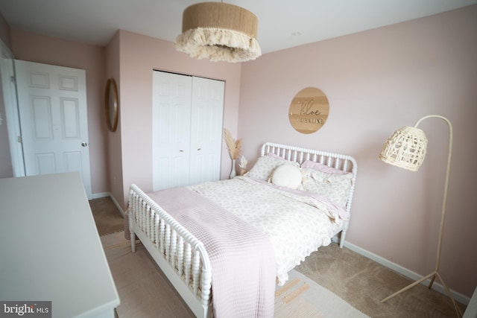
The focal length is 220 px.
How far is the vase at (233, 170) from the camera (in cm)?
395.5
